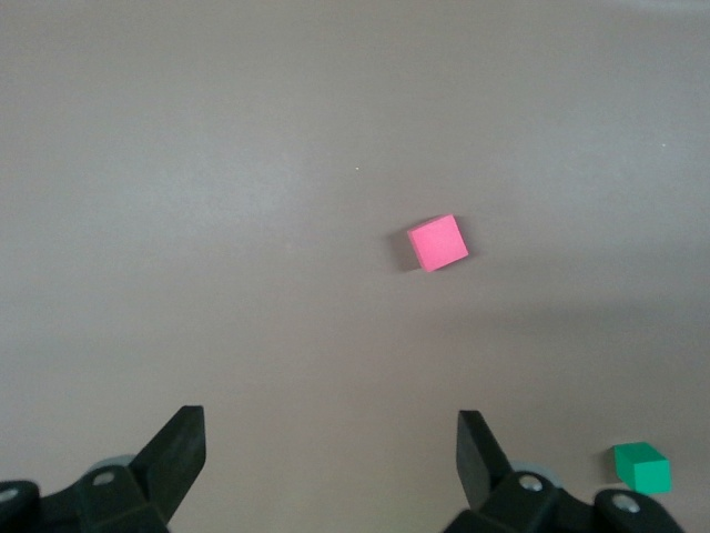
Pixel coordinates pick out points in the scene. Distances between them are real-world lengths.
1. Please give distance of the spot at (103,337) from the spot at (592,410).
around 75.8 cm
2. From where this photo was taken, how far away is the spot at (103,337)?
around 65.7 cm
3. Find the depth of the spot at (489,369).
around 64.7 cm
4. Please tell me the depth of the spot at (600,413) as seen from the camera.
around 65.1 cm
